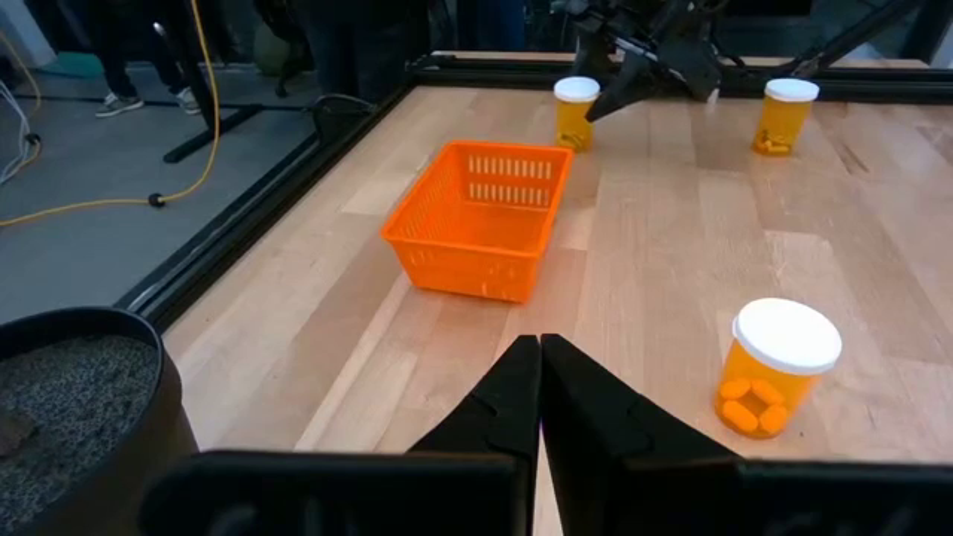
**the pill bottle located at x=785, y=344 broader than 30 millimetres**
Yes

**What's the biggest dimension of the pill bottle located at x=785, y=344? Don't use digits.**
Seventy-five millimetres

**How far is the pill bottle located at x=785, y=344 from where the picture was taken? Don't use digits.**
Two hundred thirty millimetres

